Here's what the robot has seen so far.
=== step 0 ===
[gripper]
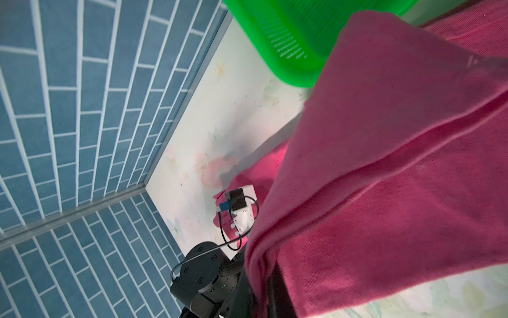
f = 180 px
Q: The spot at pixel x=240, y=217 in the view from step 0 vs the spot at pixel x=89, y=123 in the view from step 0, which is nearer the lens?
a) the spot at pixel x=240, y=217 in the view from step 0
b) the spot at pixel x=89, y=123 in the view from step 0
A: a
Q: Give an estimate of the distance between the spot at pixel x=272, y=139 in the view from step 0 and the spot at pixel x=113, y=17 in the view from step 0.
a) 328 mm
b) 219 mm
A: a
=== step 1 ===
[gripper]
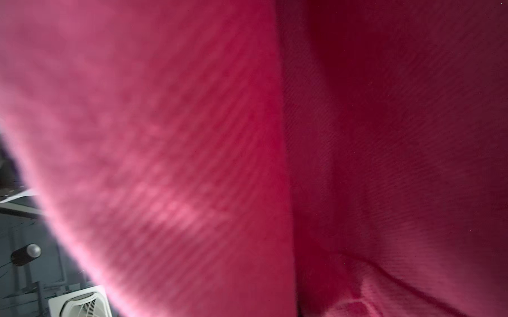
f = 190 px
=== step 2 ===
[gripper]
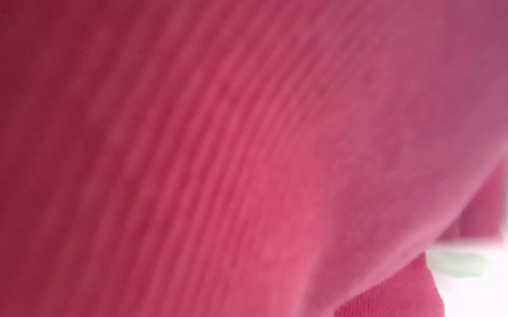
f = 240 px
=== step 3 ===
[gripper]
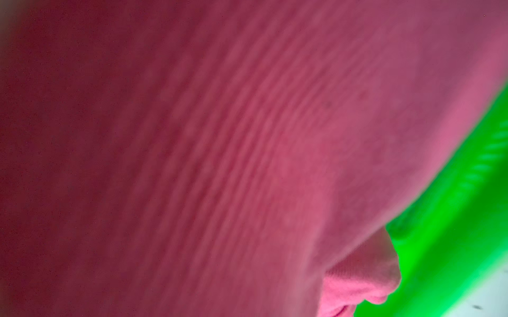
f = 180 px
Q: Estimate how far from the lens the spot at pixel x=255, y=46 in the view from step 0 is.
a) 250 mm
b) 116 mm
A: a
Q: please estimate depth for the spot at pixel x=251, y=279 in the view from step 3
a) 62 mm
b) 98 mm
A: a
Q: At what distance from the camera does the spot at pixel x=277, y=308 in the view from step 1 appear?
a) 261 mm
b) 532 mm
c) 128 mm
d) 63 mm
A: d
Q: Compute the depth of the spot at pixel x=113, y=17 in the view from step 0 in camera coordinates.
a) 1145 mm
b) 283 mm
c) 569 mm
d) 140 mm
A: b
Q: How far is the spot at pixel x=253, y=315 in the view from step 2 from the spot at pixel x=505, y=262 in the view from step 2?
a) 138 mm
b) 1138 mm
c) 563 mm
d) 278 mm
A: a
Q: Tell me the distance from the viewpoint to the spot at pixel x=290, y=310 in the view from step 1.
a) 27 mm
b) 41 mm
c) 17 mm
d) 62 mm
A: d
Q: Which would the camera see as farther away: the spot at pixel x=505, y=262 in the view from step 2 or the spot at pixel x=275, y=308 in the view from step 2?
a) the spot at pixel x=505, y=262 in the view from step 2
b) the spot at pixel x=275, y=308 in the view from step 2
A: a
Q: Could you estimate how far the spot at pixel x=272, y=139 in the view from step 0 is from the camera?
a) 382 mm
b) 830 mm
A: a
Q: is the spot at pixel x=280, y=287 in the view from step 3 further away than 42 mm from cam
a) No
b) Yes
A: b
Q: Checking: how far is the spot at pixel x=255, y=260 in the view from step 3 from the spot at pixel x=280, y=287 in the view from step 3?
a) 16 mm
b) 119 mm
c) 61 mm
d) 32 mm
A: a
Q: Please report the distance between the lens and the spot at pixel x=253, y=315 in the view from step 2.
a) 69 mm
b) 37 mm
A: a
